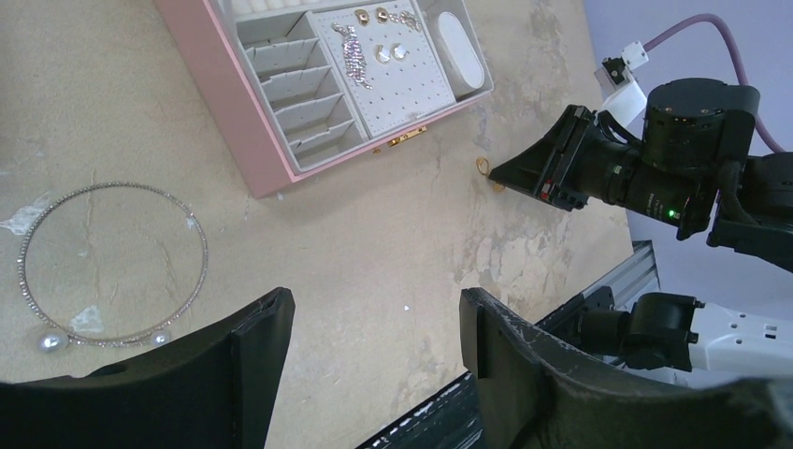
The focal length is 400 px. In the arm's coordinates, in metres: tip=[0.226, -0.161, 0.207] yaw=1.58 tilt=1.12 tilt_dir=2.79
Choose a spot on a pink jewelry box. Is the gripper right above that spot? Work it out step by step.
Pink jewelry box: pixel (232, 47)
Where the gripper would land: (234, 295)
Error right in the picture ≈ -0.035 m
Error up in the picture ≈ 0.146 m
Picture right, in the arm's axes = (cos(yaw), sin(yaw)) = (cos(1.58), sin(1.58)) = (-0.009, 1.000)
Picture up, in the arm's axes = (-sin(yaw), cos(yaw)) = (-1.000, -0.009)
Move = error right × picture right + error up × picture up = -0.035 × (-0.009, 1.000) + 0.146 × (-1.000, -0.009) = (-0.146, -0.036) m
Target = tip + move = (0.226, -0.161) + (-0.146, -0.036) = (0.080, -0.197) m
Length of the move = √((-0.146)² + (-0.036)²) = 0.150 m
Lined up (within 0.02 m)? 0.150 ≥ 0.02, so no
